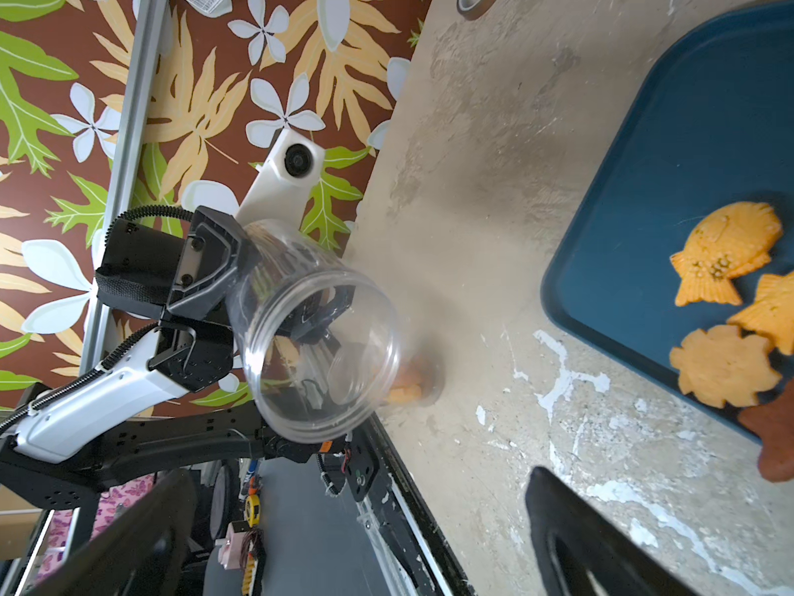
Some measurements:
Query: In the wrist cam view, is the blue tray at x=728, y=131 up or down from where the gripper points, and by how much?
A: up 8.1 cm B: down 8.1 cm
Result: A: up 8.1 cm
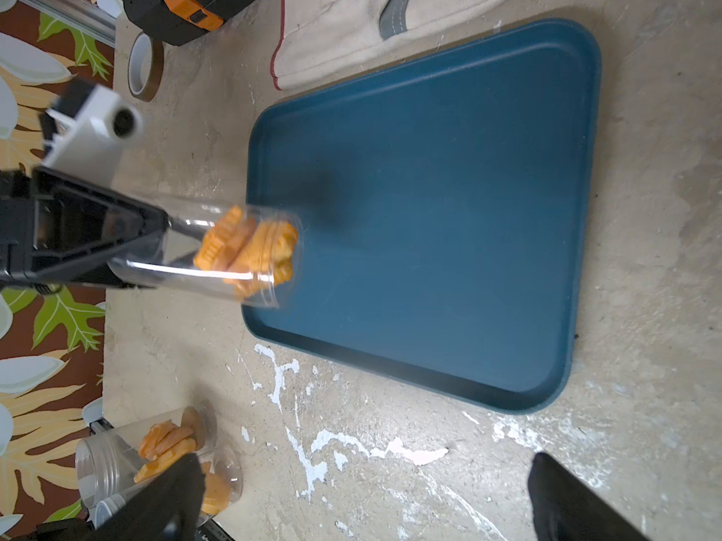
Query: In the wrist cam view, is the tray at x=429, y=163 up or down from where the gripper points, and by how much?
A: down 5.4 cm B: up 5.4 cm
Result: B: up 5.4 cm
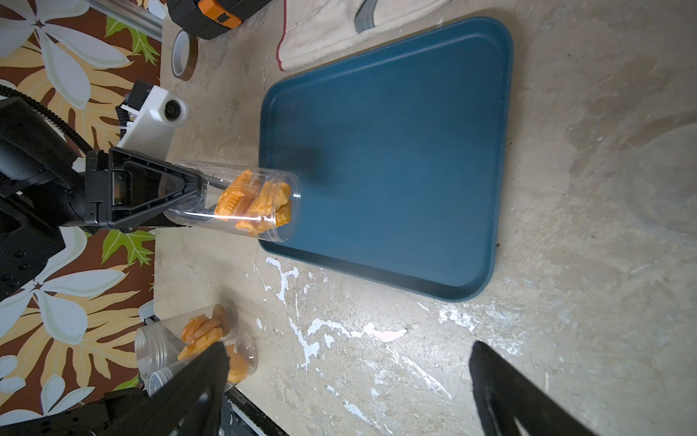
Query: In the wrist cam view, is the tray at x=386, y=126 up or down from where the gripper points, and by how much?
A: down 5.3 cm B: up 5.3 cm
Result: B: up 5.3 cm
